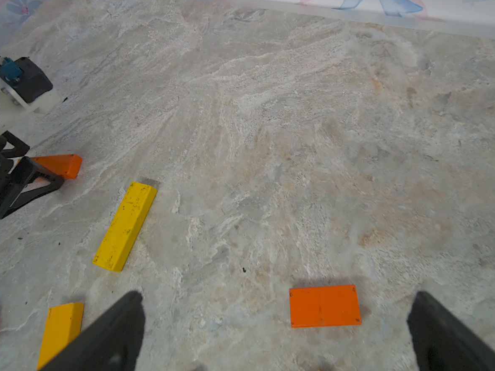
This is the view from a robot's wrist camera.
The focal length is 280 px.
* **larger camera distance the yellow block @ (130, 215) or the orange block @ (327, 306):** yellow block
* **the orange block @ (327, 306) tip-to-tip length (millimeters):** 60
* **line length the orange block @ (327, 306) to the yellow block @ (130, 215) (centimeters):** 23
